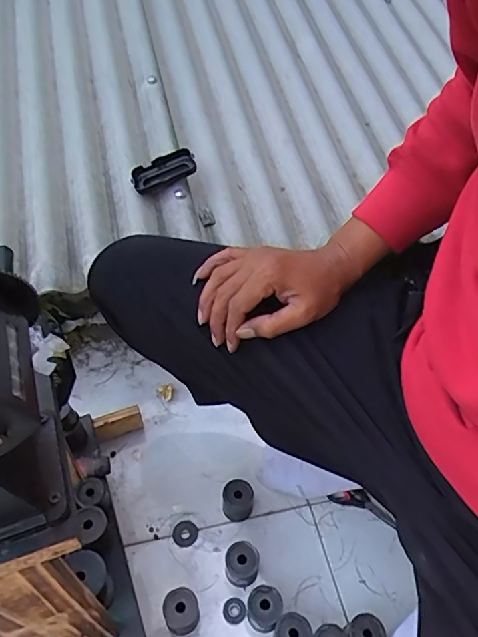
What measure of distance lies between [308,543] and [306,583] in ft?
0.171

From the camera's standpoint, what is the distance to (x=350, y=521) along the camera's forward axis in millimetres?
735

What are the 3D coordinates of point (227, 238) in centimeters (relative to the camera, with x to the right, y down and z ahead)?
(-2.0, -13.5, 86.1)

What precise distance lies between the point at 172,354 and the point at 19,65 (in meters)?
0.777

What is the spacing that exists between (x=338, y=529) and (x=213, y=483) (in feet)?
0.632

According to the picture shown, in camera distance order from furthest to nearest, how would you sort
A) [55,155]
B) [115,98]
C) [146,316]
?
[115,98] → [55,155] → [146,316]

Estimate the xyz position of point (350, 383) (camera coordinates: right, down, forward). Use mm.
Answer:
(111, 64, 502)

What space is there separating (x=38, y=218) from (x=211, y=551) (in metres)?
0.592

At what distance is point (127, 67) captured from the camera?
3.510ft

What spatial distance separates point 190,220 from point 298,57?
1.827ft

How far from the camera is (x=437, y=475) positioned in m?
0.417

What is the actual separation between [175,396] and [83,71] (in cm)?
71.2

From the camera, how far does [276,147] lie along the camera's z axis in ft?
3.230

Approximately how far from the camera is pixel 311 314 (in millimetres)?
513

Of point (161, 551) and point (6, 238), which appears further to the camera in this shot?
point (6, 238)

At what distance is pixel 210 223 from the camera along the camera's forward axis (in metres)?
0.865

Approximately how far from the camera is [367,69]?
3.741 ft

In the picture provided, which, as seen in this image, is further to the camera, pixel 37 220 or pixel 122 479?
pixel 37 220

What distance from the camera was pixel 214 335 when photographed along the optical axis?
540mm

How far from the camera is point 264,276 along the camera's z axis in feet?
1.642

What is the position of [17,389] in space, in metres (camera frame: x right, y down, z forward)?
(-0.115, 0.037, 0.263)

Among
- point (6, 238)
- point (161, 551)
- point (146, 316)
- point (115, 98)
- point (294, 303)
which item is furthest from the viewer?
point (115, 98)

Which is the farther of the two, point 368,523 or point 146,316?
point 368,523
